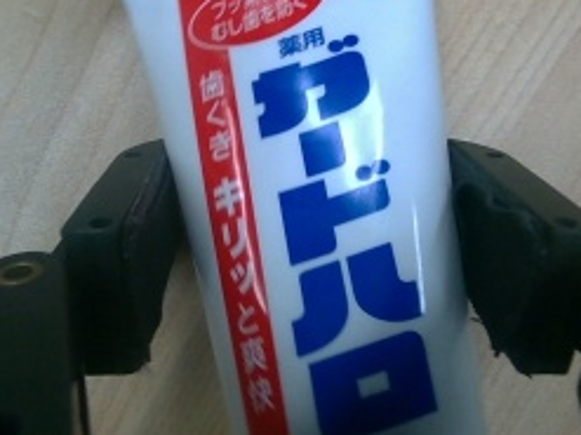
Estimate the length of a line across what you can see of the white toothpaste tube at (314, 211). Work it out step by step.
Actual size ≈ 4.3 cm
Opposite edges: (186, 226), (448, 197)
Apparent size = √((448 − 186)² + (226 − 197)²) = 264 px
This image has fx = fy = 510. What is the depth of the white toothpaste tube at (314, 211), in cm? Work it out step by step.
Distance = focal length × actual size ÷ apparent size = 510 × 4.3 ÷ 264 = 8.3 cm
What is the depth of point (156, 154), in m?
0.090
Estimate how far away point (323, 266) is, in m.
0.077
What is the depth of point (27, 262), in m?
0.070
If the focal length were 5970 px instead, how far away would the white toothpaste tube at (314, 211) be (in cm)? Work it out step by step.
Distance = focal length × actual size ÷ apparent size = 5970 × 4.3 ÷ 264 = 97.2 cm
